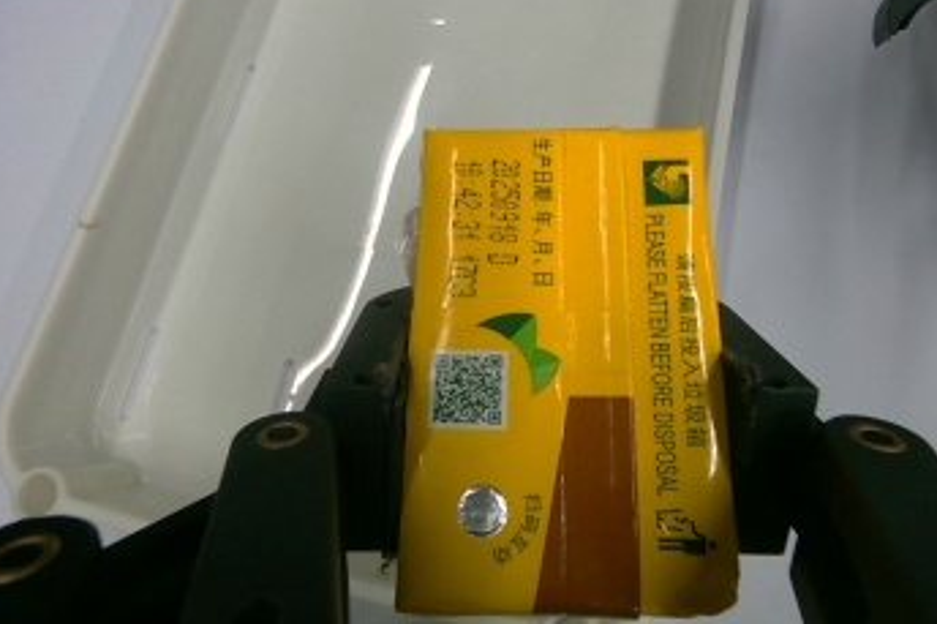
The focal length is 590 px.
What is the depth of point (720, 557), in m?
0.07
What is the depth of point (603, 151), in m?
0.09
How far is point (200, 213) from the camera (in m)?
0.23
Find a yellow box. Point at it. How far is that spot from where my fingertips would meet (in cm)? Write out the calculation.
Where the fingertips would meet: at (544, 331), depth ≈ 11.2 cm
Yellow box: at (567, 519), depth ≈ 7.4 cm
Ahead = object depth − fingertip depth = 7.4 − 11.2 = -3.8 cm
Right of the fingertips ≈ -0.1 cm
Down from the fingertips ≈ 2.1 cm
Straight-line distance = √(ahead² + right² + down²) = √((-3.8)² + (-0.1)² + 2.1²) = 4.3 cm
